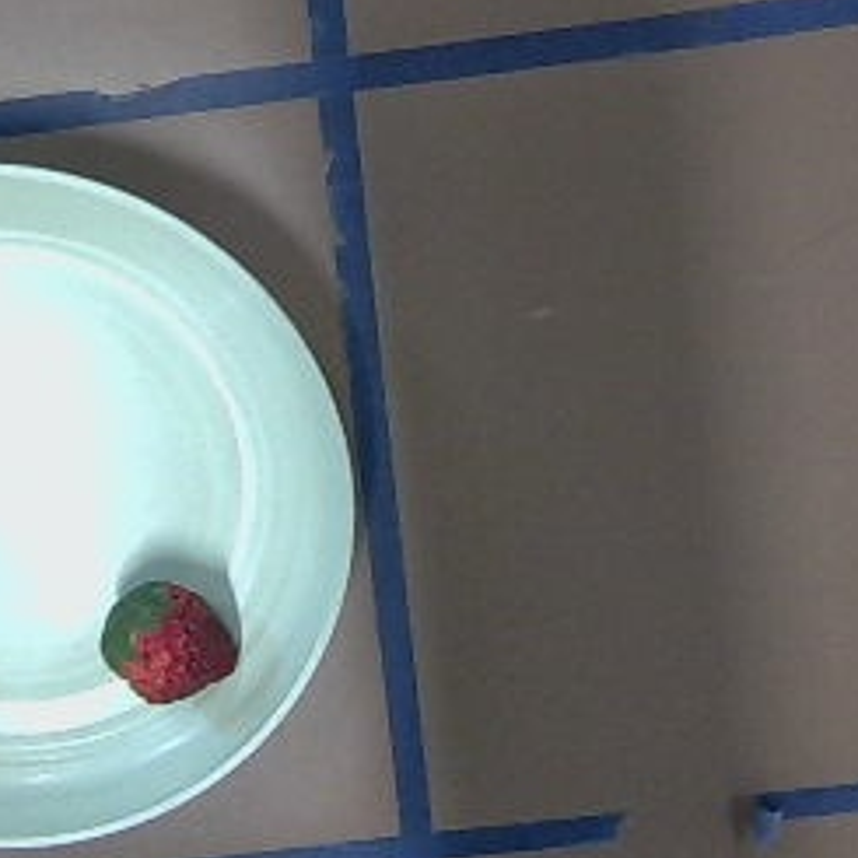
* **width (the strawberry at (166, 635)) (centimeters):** 3.4
